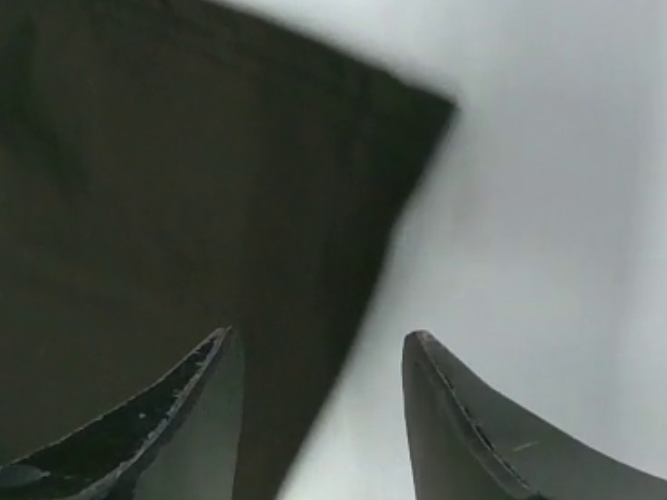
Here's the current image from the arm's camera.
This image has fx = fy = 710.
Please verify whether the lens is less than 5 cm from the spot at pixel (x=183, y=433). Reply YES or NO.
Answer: NO.
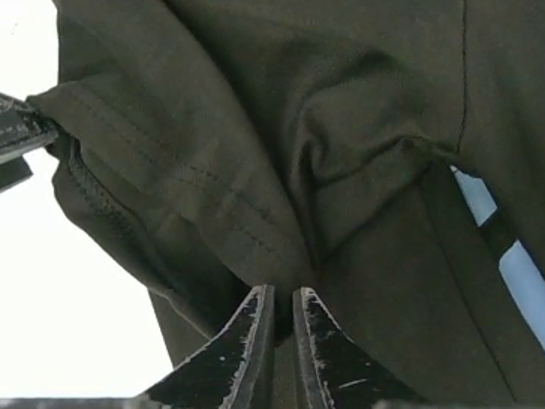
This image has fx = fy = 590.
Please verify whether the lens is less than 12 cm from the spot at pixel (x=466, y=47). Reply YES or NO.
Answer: NO.
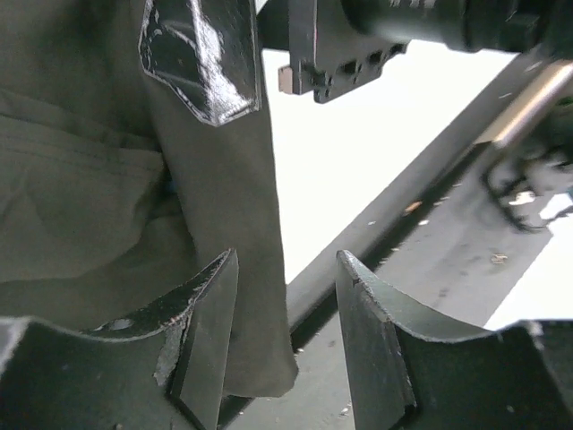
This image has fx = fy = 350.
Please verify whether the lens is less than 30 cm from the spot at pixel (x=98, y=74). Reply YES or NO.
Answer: YES.
